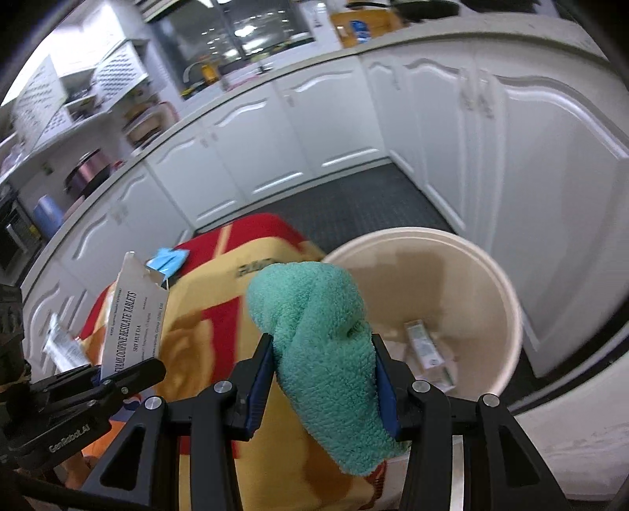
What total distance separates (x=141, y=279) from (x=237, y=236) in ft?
0.653

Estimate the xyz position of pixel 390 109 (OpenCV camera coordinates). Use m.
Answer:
(0.345, -0.796, 0.894)

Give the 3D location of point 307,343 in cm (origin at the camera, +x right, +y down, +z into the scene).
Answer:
(-0.4, 2.7, 9.8)

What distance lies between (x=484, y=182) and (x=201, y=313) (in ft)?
2.173

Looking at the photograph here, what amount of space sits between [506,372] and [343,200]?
3.906ft

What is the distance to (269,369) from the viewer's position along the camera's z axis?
3.89 inches

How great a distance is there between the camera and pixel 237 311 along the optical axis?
233 mm

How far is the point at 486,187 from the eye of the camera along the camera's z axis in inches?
18.53

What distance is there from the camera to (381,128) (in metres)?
1.166

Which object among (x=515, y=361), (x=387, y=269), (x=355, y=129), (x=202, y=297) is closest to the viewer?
(x=515, y=361)

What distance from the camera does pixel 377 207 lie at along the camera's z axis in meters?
1.102

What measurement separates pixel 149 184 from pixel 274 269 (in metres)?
1.550

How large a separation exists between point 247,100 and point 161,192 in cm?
79.6

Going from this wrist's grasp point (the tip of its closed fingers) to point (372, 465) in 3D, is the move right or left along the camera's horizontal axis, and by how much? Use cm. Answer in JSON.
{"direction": "right", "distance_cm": 2.3}

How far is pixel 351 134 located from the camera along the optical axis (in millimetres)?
1196

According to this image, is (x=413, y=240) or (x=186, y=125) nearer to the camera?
(x=413, y=240)

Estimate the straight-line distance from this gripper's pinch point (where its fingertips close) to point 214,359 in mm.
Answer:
128

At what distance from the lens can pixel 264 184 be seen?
1394 millimetres

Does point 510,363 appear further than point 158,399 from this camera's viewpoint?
Yes

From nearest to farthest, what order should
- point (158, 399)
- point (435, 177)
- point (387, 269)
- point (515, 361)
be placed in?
point (158, 399) < point (515, 361) < point (387, 269) < point (435, 177)

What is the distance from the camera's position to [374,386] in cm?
9.3

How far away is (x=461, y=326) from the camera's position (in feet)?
1.134

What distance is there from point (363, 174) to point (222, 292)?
131.8 cm

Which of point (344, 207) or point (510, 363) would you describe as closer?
point (510, 363)

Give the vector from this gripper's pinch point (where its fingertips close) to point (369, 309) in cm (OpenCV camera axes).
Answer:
(9.2, 1.7, 28.7)

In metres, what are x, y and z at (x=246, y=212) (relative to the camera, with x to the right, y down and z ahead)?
(-0.465, -0.439, 1.516)

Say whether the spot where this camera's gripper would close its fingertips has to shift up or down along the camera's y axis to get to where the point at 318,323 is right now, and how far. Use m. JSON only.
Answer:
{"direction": "up", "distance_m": 0.018}
